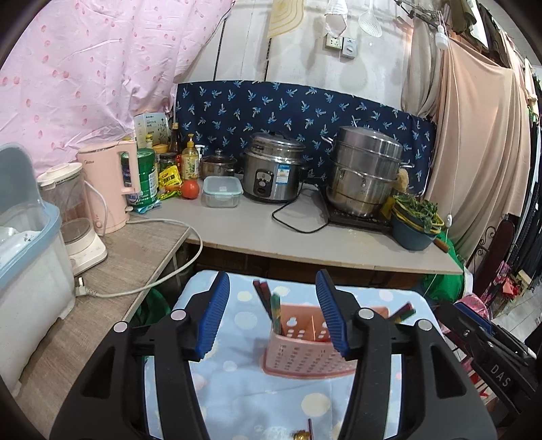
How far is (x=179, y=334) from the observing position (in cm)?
6.6

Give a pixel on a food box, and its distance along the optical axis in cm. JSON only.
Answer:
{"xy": [222, 191], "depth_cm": 73.0}

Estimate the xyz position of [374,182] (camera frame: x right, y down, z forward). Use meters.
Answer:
(0.368, -0.131, 0.673)

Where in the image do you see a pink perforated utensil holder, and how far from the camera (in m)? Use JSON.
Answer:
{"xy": [301, 352], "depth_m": 0.246}

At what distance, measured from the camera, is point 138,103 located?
0.677 meters

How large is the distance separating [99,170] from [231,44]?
3.233ft

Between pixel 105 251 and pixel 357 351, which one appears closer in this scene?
pixel 357 351

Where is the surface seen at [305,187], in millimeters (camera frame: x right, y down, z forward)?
(182, -173, 1098)

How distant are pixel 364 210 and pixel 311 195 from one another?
0.331 meters

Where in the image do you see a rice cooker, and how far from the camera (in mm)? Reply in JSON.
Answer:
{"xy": [272, 167], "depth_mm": 765}

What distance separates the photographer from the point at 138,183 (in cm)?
49.8

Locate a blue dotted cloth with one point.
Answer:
(250, 399)

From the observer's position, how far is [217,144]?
1056 millimetres

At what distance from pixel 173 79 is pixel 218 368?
1.121 metres

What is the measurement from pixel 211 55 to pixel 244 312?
1249 mm

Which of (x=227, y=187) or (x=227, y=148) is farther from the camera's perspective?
(x=227, y=148)

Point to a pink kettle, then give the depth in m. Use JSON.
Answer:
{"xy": [108, 186], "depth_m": 0.425}

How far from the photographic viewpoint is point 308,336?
11.65 inches

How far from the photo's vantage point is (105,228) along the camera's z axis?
0.391 metres

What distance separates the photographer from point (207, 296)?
0.092 m

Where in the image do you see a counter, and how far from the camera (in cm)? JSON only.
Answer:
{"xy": [278, 233], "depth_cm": 66.3}

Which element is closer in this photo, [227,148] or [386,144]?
[386,144]

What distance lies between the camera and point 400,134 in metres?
0.899
